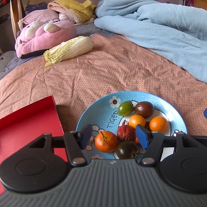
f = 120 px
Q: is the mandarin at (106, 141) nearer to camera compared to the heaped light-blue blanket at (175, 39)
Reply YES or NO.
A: YES
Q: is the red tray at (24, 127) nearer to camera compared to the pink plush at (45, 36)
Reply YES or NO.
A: YES
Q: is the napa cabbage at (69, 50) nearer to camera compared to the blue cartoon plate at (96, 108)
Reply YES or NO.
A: NO
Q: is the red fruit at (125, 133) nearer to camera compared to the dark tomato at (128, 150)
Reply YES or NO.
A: NO
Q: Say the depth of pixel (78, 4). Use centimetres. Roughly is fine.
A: About 82 cm
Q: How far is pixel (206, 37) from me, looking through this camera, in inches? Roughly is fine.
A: About 12 in
